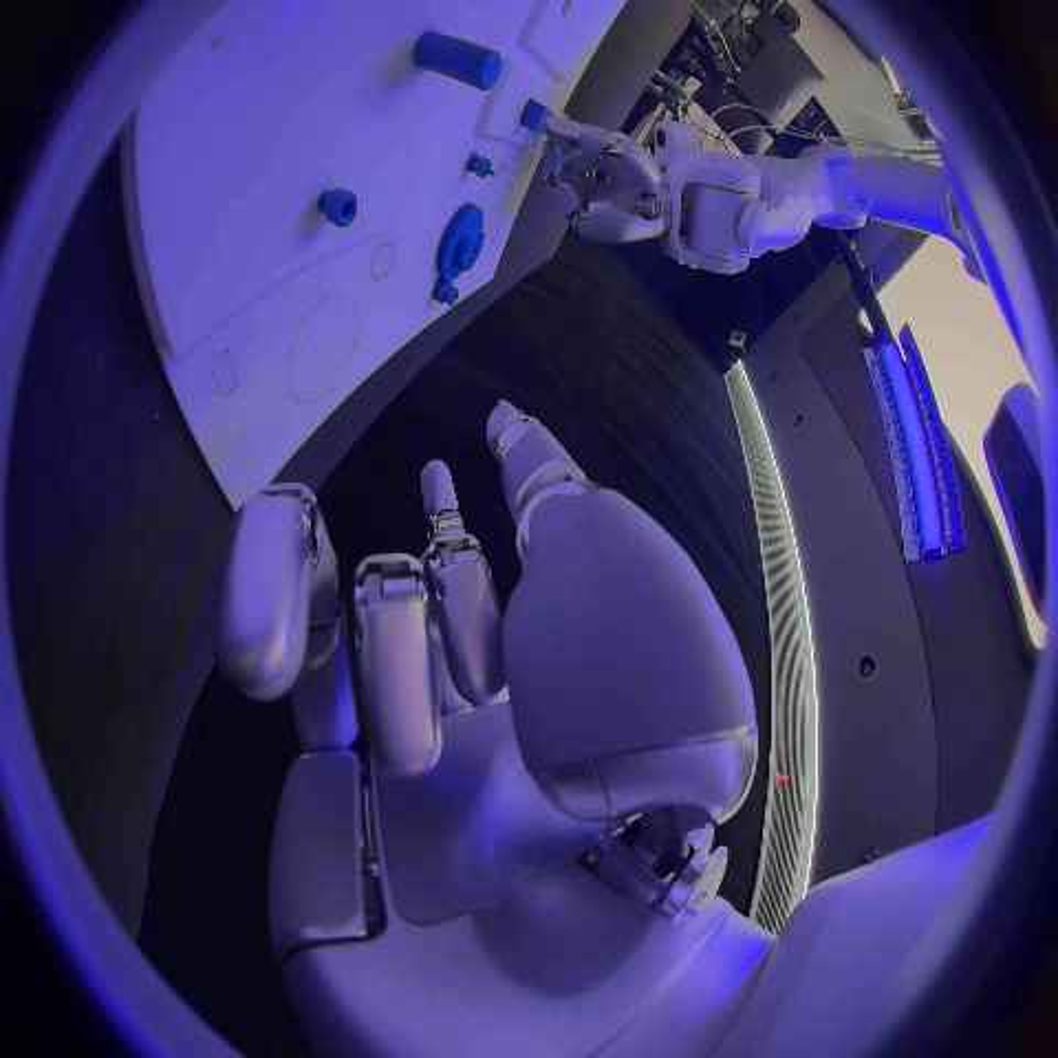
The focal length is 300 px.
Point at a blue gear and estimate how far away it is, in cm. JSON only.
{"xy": [463, 236], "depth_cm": 20.8}
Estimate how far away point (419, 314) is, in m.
0.247
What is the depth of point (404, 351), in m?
0.272
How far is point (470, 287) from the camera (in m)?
0.327
